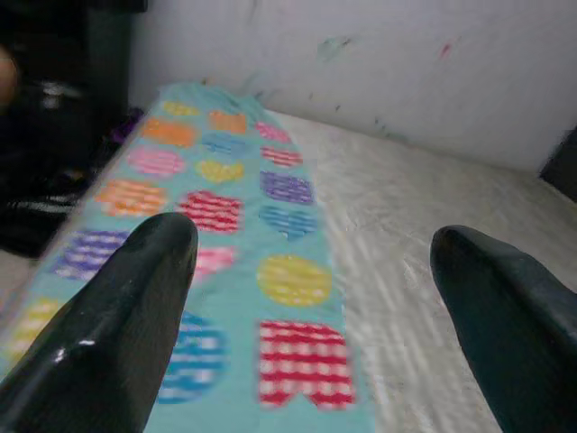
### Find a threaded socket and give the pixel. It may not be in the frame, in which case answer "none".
none

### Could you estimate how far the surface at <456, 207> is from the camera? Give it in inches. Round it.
45in

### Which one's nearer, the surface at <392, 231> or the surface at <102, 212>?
the surface at <102, 212>

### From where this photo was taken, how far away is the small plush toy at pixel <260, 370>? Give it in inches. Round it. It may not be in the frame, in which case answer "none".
none

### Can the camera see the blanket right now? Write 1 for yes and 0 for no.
1

